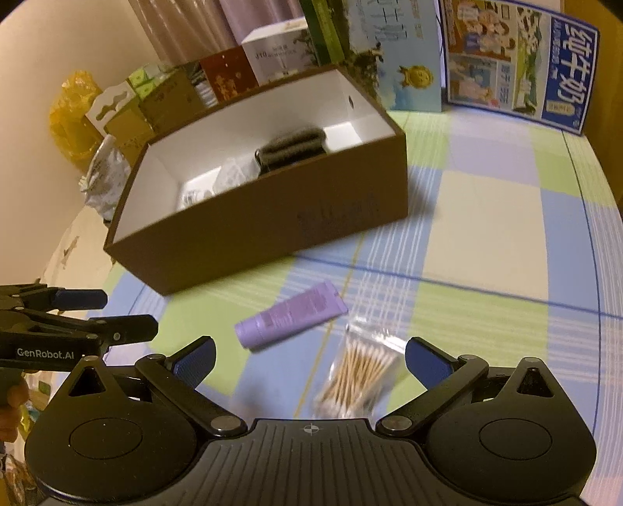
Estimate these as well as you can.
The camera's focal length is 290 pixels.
1. Can you tell how far the spot at pixel x=373, y=400 is from the camera (metres)? Return JSON.
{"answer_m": 0.233}
2. I'm checking: the cotton swab bag seen at x=360, y=374 further than 0.13 meters from the camera? Return JSON.
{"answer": true}
3. How far from the camera would you say the spot at pixel x=275, y=408 is (metres)? Return JSON.
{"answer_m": 0.253}
4. Between the spot at pixel x=128, y=402 and the spot at pixel x=123, y=199, what's closest to the camera? Return JSON.
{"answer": "spot at pixel x=128, y=402"}
5. Depth of the spot at pixel x=215, y=132 from the viewer (metres)? Return JSON.
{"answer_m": 0.428}
6. How far is the spot at pixel x=323, y=396 from where the picture was taken (metres)? Return JSON.
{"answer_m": 0.232}
7. Guess how far the spot at pixel x=300, y=99 is from the lens. Measure in metres. Return JSON.
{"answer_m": 0.410}
